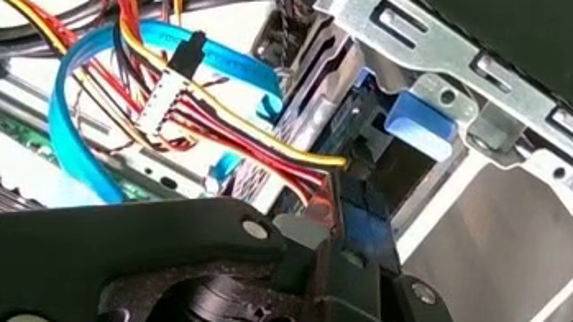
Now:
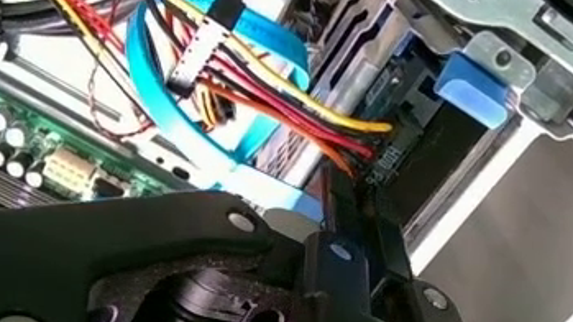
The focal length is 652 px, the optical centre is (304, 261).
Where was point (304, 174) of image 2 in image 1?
[275, 196]
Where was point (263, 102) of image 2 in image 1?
[227, 139]
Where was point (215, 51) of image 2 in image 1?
[179, 96]
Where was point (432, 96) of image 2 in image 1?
[383, 131]
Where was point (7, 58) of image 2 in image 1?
out of view
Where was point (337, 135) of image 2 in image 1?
[296, 168]
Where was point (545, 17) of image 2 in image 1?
[481, 63]
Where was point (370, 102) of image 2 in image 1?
[334, 129]
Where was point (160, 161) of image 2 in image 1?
[148, 172]
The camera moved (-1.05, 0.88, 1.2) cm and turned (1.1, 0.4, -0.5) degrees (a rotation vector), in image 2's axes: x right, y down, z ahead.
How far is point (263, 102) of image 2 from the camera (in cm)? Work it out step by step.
Same point in image 1: (227, 139)
Lens distortion: small
With the camera's turn undone = (227, 139) rotated by (-1.1, -0.4, 0.5) degrees = (224, 151)
Shift in y = 151 - 102 = 49 px
Pixels from centre = 151 - 261 = -110 px
Depth = (focal length * move down - pixels from centre * move ahead) / shift = (652 * 0.88 - (-110) * 1.2) / 49 = (573.76 - (-132)) / 49 = 705.76 / 49 = 14.4 cm
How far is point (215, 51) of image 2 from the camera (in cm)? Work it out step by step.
Same point in image 1: (179, 96)
Lens distortion: small
With the camera's turn undone = (179, 96) rotated by (-1.1, -0.4, 0.5) degrees = (176, 108)
Shift in y = 108 - 51 = 57 px
Pixels from centre = 108 - 261 = -153 px
Depth = (focal length * move down - pixels from centre * move ahead) / shift = (652 * 0.88 - (-153) * 1.2) / 57 = (573.76 - (-183.6)) / 57 = 757.36 / 57 = 13.3 cm
